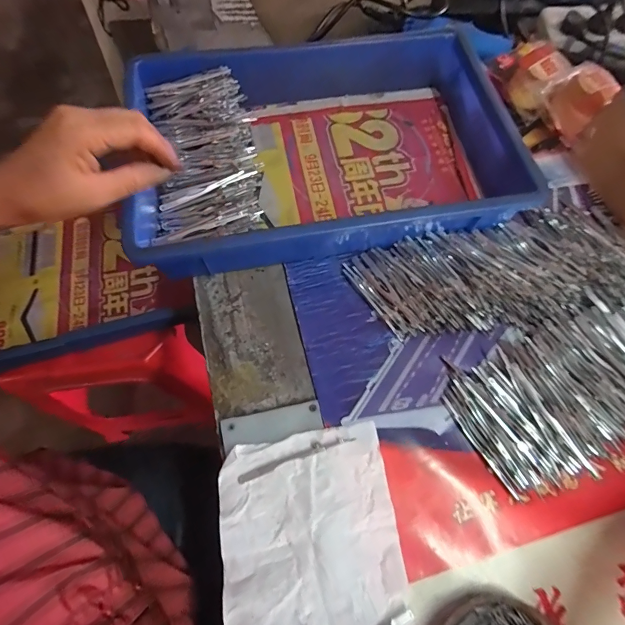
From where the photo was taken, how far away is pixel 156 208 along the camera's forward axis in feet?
1.400

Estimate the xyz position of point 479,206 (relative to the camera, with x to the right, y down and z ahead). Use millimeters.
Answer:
(172, -109, 378)

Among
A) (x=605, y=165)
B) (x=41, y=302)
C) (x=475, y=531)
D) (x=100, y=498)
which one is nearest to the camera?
(x=475, y=531)

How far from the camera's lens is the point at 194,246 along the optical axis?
35.1 cm

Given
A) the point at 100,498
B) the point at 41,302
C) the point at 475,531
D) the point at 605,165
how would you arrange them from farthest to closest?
the point at 41,302
the point at 605,165
the point at 100,498
the point at 475,531

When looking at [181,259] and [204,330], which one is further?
[204,330]

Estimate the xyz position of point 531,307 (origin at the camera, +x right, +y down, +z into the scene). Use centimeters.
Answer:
(23.9, -0.6, 40.2)

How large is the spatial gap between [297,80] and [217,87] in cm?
11.6

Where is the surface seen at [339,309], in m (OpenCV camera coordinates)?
(0.030, -0.004, 0.411)

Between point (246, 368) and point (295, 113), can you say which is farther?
point (295, 113)

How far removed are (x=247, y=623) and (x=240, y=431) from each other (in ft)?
0.470

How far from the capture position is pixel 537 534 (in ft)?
1.084

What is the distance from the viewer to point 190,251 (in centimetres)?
34.9

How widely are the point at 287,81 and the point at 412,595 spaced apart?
0.589 metres

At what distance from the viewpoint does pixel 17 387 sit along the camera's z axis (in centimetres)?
57.8

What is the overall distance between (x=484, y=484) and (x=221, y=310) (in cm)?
31.1

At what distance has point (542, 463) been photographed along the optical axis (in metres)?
0.335

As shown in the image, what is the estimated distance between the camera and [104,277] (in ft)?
2.006

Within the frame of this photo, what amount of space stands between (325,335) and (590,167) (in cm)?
40.8

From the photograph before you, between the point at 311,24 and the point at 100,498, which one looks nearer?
the point at 100,498

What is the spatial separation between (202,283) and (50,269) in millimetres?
367

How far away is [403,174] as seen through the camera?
1.571 ft

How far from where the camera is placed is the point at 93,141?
260 millimetres
